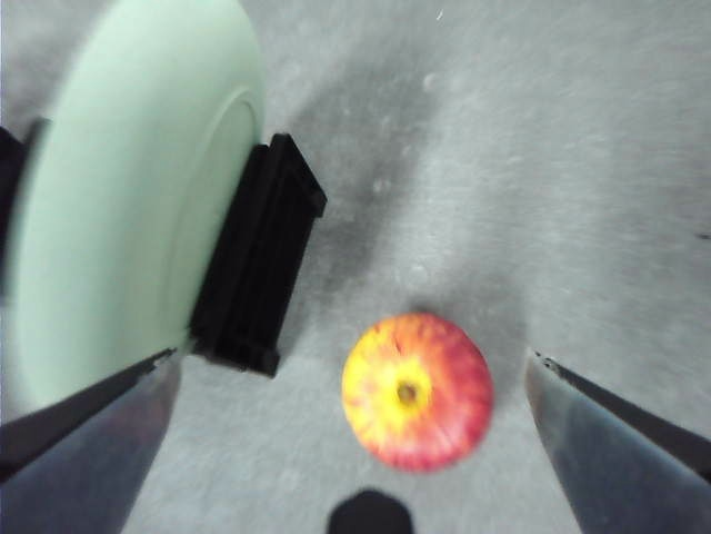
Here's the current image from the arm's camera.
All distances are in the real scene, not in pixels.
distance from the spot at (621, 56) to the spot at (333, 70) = 19.1 centimetres
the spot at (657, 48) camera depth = 31.7 centimetres
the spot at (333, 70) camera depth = 36.3 centimetres
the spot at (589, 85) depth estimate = 31.8 centimetres
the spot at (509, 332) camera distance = 27.9 centimetres
